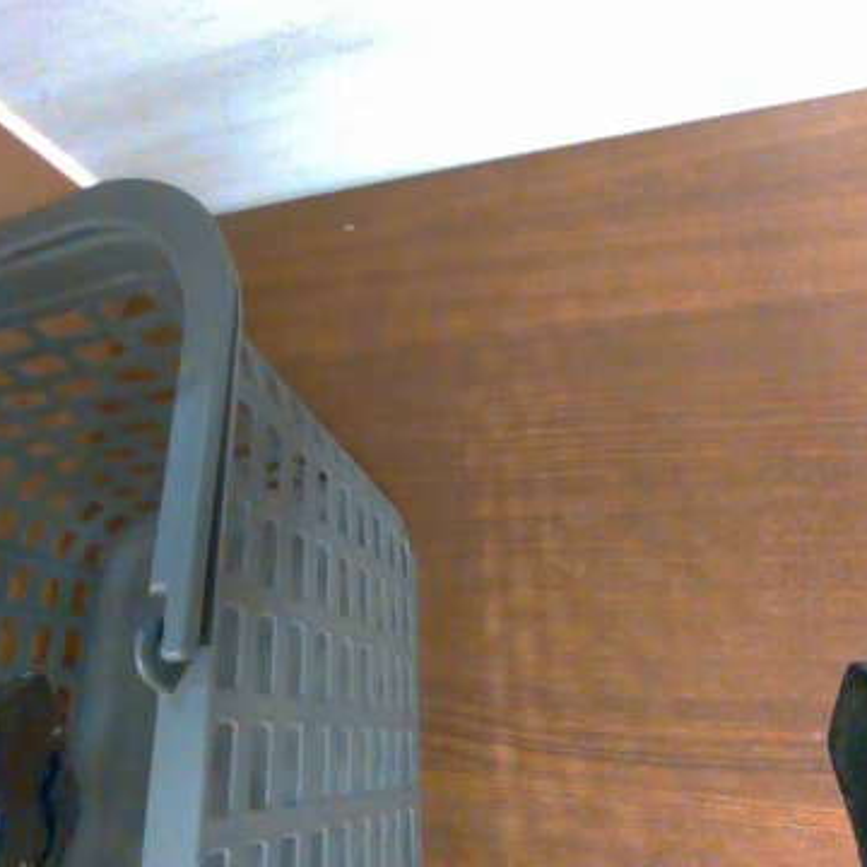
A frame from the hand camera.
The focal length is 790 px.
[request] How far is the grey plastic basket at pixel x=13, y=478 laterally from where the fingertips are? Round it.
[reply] 25 centimetres to the left
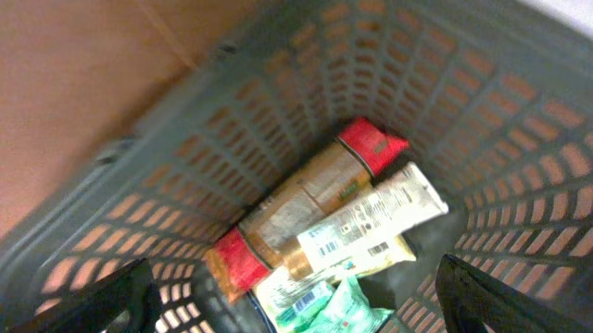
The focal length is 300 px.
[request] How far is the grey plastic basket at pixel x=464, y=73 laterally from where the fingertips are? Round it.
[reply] 14 centimetres to the right
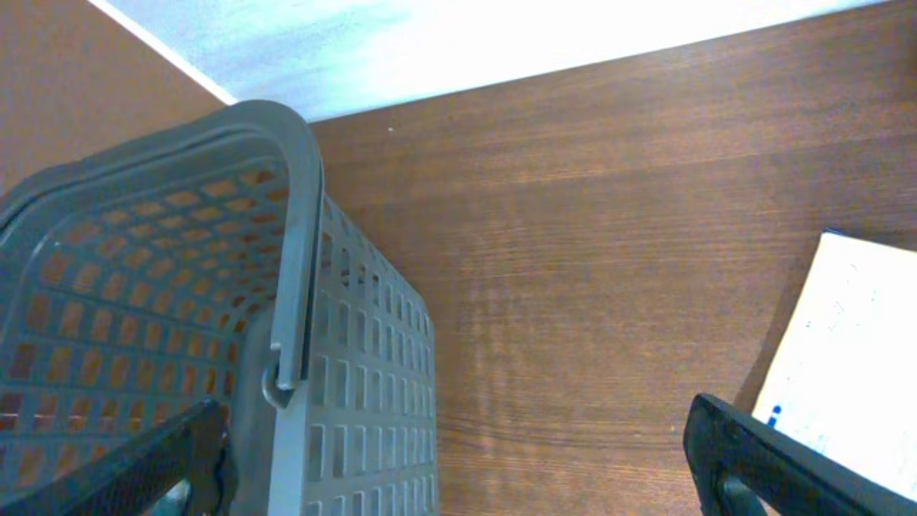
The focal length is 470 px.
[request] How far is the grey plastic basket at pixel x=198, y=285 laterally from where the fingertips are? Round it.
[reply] 25 centimetres to the left
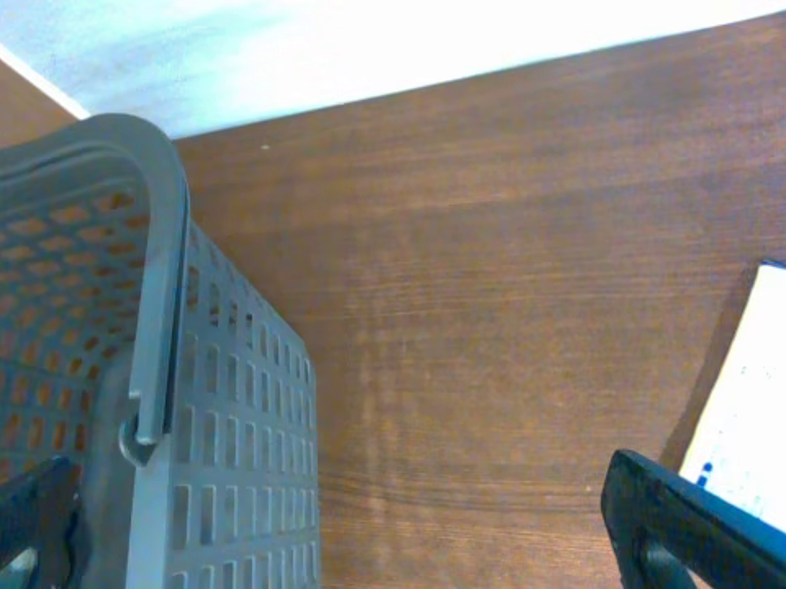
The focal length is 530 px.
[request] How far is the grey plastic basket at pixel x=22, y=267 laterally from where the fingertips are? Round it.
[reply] 24 centimetres to the left
